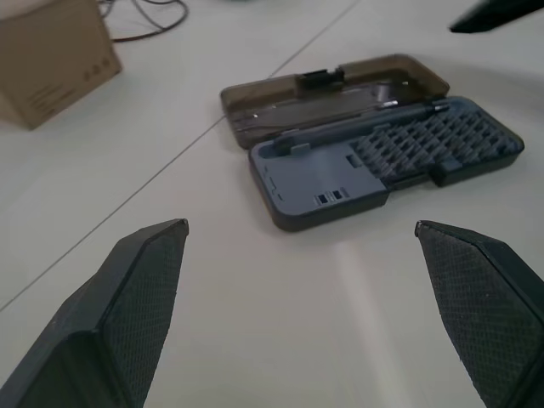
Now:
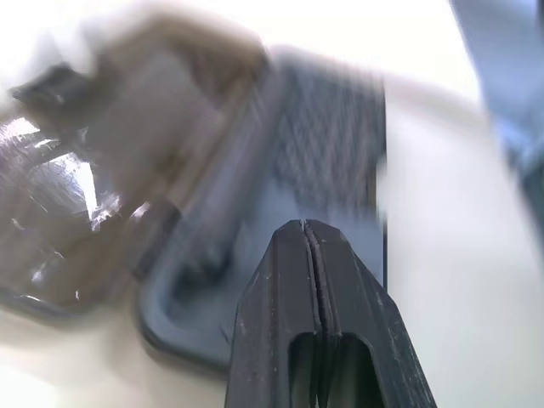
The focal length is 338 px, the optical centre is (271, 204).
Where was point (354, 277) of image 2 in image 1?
on the gripper
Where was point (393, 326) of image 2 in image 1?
on the gripper
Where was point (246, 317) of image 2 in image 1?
on the gripper
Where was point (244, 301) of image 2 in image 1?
on the gripper
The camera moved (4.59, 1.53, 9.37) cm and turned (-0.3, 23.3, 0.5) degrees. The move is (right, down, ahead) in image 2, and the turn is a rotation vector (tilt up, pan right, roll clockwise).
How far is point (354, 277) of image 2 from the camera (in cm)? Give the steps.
In image 1: it moves with the camera, so can't triangulate
Estimated depth ≈ 6.6 cm
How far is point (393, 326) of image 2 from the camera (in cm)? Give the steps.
In image 1: it moves with the camera, so can't triangulate
Estimated depth ≈ 6.0 cm
